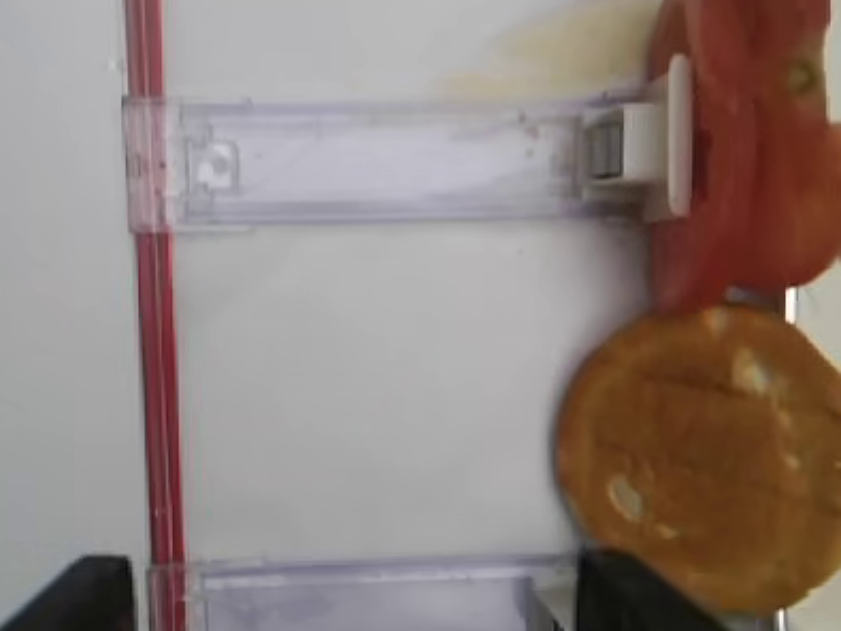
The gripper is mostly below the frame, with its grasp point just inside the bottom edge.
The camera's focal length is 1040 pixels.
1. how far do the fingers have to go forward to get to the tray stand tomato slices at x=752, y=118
6.2 inches.
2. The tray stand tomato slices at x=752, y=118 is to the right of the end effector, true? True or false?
True.
